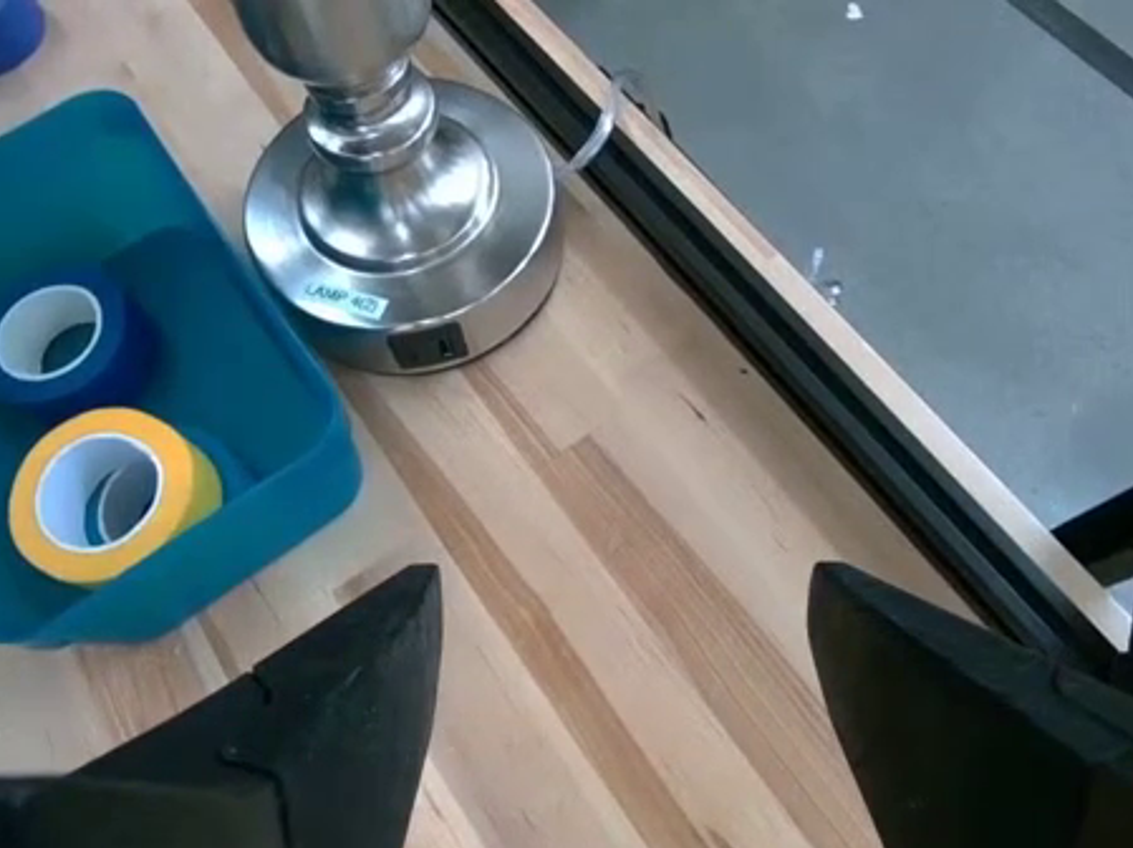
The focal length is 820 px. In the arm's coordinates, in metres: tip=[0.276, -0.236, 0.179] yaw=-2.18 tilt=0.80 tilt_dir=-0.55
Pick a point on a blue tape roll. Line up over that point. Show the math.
Blue tape roll: at (46, 341)
Where the gripper would land: (627, 747)
Gap right in the picture ≈ -0.240 m
Gap up in the picture ≈ 0.159 m
Picture right, in the arm's axes = (cos(yaw), sin(yaw)) = (cos(-2.18), sin(-2.18)) = (-0.572, -0.820)
Picture up, in the arm's axes = (-sin(yaw), cos(yaw)) = (0.820, -0.572)
Move = gap right × picture right + gap up × picture up = -0.240 × (-0.572, -0.820) + 0.159 × (0.820, -0.572) = (0.268, 0.106) m
Goal = tip + move = (0.276, -0.236) + (0.268, 0.106) = (0.544, -0.130) m
Length of the move = √(0.268² + 0.106²) = 0.288 m
Lined up before the move (within 0.02 m)? 0.288 ≥ 0.02, so no
